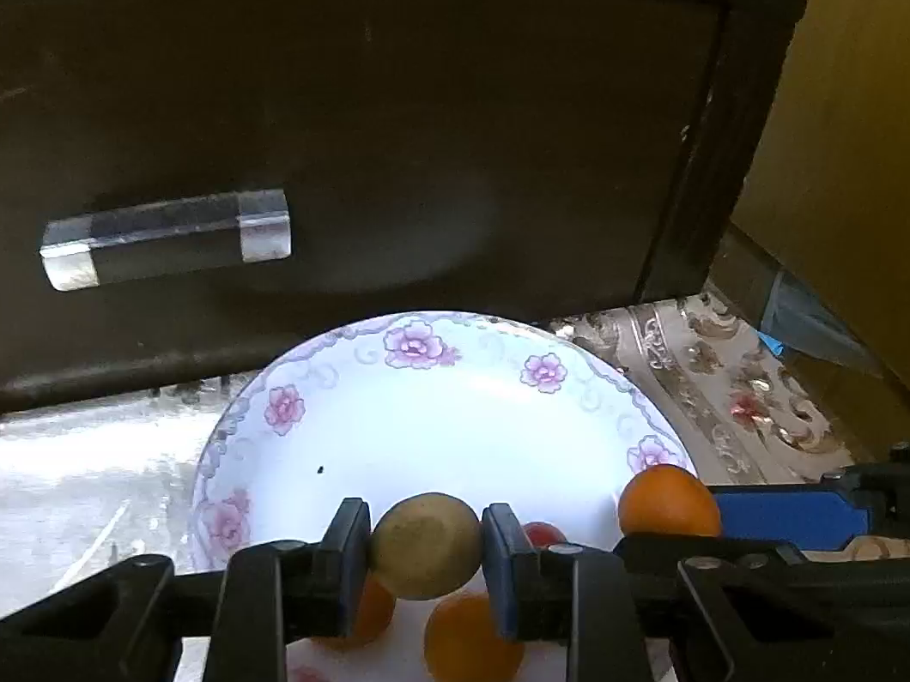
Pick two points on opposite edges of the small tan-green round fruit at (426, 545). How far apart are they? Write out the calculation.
Physical span: about 2.4 cm
Edge pixels: (426, 493), (426, 599)
Span in the image = 599 - 493 = 106 px
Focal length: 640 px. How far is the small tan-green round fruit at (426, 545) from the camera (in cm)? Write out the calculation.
Distance = focal length * physical span / span in the image = 640 * 2.4 / 106 = 14.5 cm
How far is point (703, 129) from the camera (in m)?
0.262
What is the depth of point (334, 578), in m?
0.104
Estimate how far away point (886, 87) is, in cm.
54.5
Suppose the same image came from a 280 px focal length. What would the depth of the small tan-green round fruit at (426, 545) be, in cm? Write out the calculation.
Distance = focal length * physical span / span in the image = 280 * 2.4 / 106 = 6.3 cm
